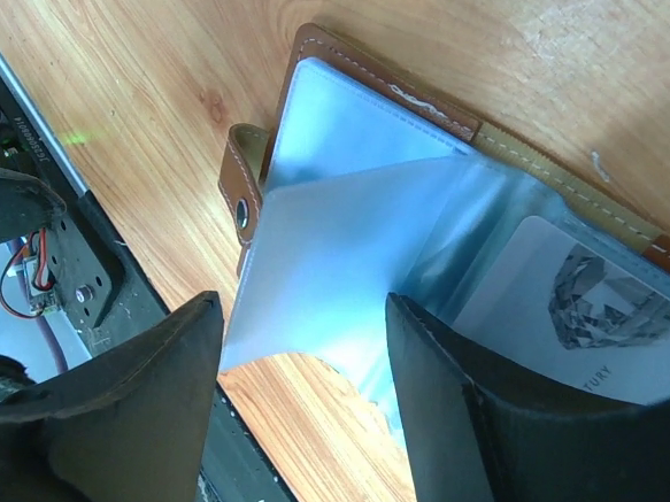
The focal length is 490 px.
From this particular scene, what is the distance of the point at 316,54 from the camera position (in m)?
0.135

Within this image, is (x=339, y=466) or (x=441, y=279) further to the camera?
(x=339, y=466)

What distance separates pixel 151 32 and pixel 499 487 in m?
0.189

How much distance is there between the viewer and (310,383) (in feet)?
0.651

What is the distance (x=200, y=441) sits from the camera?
0.118m

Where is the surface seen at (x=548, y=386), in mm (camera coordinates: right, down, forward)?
(33, 21, 78)

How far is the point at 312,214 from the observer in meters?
0.123

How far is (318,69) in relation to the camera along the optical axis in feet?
0.416

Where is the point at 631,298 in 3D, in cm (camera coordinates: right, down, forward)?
(6.1, 1.0, 10.4)

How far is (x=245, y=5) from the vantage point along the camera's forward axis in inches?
5.96

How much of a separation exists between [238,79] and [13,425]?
141 mm

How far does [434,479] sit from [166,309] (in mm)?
187

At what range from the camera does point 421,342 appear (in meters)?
0.113

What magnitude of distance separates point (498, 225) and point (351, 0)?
0.070m

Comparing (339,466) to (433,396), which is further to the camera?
(339,466)

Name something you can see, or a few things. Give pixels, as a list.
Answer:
- loose clear sleeve leaf (345,247)

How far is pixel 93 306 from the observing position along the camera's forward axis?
0.946 feet
